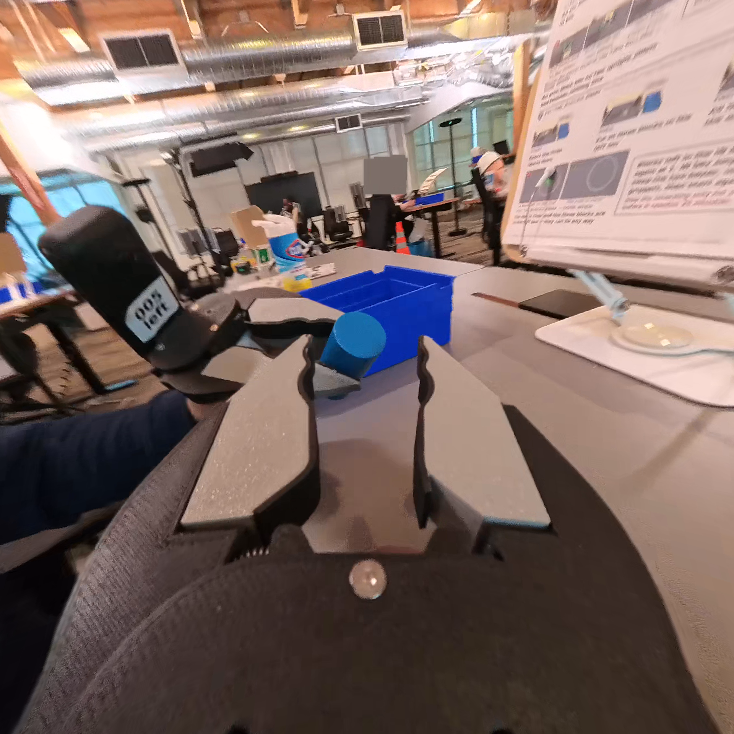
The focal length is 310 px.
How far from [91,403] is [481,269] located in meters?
3.170

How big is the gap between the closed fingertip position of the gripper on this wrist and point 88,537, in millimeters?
501

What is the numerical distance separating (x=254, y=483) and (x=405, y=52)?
229.81 inches

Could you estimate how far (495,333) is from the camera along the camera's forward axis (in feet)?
1.586

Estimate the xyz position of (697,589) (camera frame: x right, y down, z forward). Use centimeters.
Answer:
(17.9, 12.1, 16.7)

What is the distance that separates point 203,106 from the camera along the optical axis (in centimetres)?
478.8

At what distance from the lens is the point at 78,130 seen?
14.389ft

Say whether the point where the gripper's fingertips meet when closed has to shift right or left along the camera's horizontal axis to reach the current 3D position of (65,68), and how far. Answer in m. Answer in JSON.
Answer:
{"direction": "left", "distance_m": 2.990}

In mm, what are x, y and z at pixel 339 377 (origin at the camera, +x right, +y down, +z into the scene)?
(-15, 6, 167)

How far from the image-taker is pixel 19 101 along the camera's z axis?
374.5 centimetres

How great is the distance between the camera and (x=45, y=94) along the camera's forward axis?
3.205 metres

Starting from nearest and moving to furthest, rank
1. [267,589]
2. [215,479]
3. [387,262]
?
[267,589] → [215,479] → [387,262]

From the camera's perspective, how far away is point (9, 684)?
0.236 meters

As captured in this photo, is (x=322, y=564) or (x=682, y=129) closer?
(x=322, y=564)

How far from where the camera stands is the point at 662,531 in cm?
19.5

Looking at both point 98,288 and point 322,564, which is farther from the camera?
point 98,288

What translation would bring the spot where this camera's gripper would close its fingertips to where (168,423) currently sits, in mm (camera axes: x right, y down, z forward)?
(-200, 71, 158)

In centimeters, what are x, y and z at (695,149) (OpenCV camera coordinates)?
(25.2, -16.7, 23.6)

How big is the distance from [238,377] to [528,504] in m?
0.161

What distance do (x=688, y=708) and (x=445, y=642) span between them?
3.2 cm

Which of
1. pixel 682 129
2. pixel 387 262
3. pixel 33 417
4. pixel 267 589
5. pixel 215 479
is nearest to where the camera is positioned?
pixel 267 589

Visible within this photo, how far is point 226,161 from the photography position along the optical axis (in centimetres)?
147.0

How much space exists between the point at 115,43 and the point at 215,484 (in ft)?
16.430

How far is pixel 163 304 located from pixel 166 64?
187.07 inches

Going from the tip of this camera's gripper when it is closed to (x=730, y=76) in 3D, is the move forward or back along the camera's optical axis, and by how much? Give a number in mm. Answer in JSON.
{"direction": "forward", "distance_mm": 64}

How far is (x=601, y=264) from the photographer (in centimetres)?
28.7

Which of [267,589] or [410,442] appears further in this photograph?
[410,442]
